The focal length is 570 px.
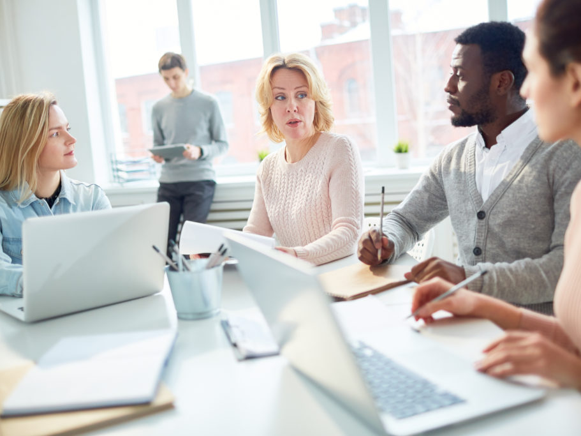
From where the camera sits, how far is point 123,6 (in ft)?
14.2

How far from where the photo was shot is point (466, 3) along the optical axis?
11.2 feet

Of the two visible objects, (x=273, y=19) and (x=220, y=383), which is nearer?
(x=220, y=383)

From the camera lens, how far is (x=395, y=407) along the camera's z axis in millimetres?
701

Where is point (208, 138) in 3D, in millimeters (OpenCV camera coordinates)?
(-536, -524, 3778)

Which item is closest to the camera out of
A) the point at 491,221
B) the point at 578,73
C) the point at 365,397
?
the point at 365,397

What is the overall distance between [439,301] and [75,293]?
75 centimetres

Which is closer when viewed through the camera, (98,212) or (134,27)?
(98,212)

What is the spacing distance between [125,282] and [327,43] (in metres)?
2.88

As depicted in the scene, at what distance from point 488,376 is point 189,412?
1.33ft

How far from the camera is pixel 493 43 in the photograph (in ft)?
5.25

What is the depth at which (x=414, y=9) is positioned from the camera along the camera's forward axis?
11.6 feet

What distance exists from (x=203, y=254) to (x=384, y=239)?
18.4 inches

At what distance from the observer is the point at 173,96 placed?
3.77 metres

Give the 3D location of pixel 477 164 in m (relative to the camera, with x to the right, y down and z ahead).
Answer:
(0.54, -0.15, 1.63)

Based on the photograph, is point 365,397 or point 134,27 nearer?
point 365,397

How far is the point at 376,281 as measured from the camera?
1316 millimetres

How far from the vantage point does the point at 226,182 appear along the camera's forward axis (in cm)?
386

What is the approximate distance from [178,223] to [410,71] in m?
1.77

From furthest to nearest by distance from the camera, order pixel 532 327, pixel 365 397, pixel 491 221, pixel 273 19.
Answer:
pixel 273 19, pixel 491 221, pixel 532 327, pixel 365 397

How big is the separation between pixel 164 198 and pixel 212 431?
3128 mm

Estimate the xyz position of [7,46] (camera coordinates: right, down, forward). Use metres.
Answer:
(-2.08, -1.26, 4.26)

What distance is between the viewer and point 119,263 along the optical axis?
1238mm
